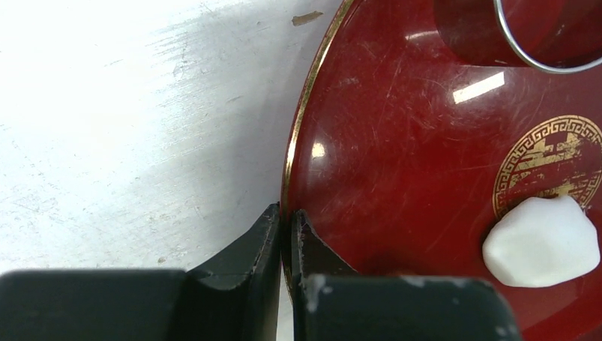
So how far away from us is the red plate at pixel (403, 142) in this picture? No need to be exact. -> 15 cm
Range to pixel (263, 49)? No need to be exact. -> 13 cm
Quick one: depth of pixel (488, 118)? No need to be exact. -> 16 cm
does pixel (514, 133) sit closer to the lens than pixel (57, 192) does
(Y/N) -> N
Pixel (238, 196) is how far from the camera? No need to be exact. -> 15 cm
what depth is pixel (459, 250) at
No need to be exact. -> 18 cm
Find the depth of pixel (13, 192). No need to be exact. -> 13 cm
